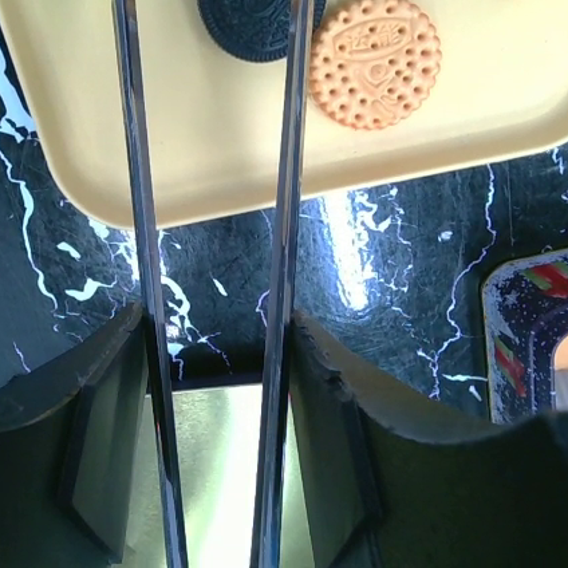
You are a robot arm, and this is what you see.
As the camera sees it, are both 'the gripper isn't right of the round orange biscuit' and 'the round orange biscuit isn't left of the gripper' true?
Answer: yes
From the camera's view, which way would the round orange biscuit have to be slid to move it toward the gripper, left or right?
Answer: left
